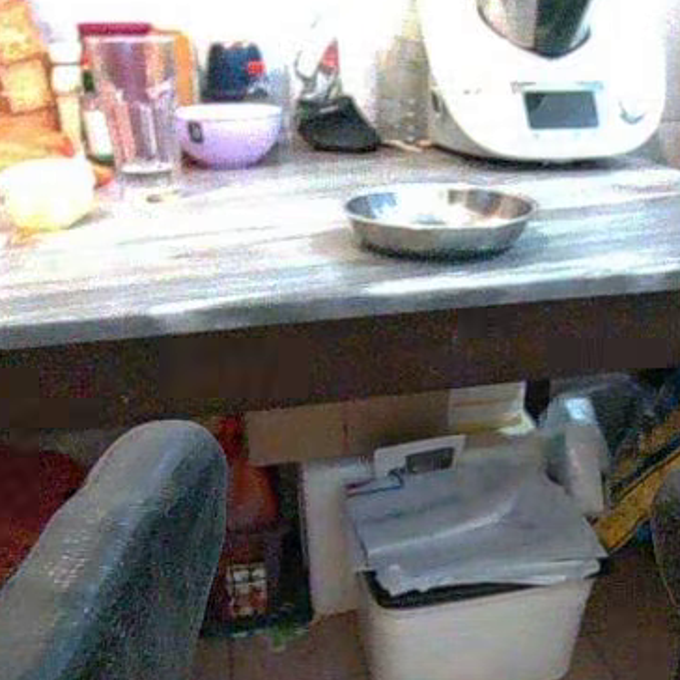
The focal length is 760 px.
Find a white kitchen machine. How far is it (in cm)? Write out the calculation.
Location: (544, 64)
Edge pixels: (430, 70), (664, 70)
Apparent size = 664 - 430 = 234 px
True size ≈ 29.6 cm
Depth = focal length * true size / apparent size = 760 * 29.6 / 234 = 96.1 cm
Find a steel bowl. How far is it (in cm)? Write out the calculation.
Location: (441, 232)
Edge pixels: (350, 221), (527, 221)
Apparent size = 527 - 350 = 177 px
True size ≈ 13.3 cm
Depth = focal length * true size / apparent size = 760 * 13.3 / 177 = 57.1 cm
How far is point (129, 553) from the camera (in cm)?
6.9
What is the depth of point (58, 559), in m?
0.067
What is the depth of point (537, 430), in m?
1.212
